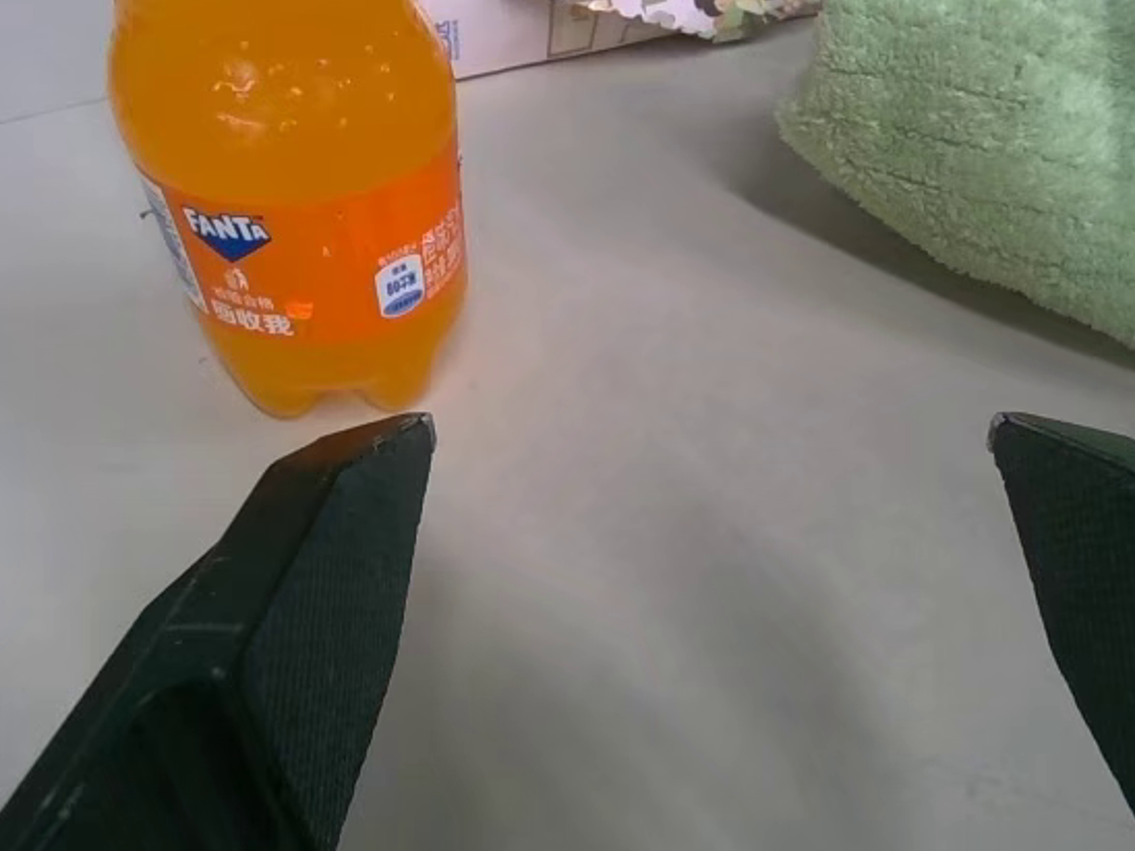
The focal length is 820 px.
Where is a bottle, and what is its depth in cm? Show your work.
Pixel: (301, 162)
Endpoints: (139, 172), (454, 98)
Size in the image = sqrt((454 - 139)^2 + (172 - 98)^2) = 324 px
Real size ≈ 5.1 cm
Depth = focal length * real size / size in the image = 820 * 5.1 / 324 = 12.9 cm
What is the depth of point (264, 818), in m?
0.064
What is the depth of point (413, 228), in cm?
14.1
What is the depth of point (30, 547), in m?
0.145
